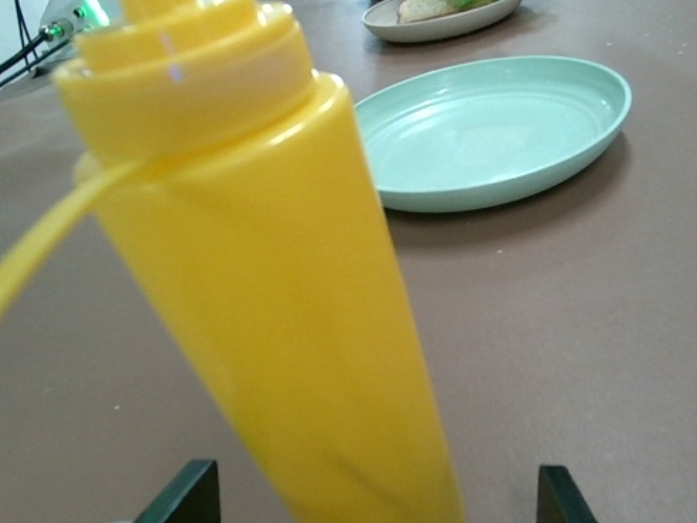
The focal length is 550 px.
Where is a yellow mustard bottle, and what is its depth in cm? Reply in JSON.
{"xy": [248, 228], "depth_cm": 8.5}
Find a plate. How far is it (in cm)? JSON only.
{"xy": [482, 133], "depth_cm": 36.6}
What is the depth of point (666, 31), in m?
0.467
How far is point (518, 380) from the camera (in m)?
0.205
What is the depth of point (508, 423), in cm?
19.1
